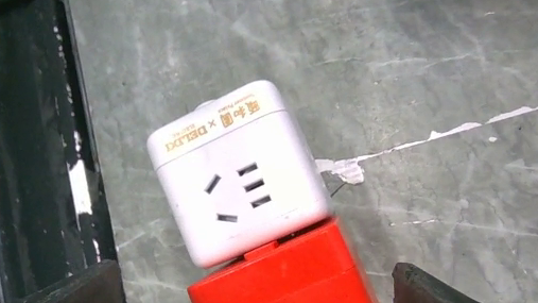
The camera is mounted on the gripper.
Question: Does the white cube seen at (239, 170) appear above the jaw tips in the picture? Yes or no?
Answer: Yes.

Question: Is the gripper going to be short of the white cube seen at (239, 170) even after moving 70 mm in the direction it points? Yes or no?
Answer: no

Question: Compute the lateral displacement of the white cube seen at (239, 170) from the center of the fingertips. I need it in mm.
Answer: Just about 7 mm to the left.

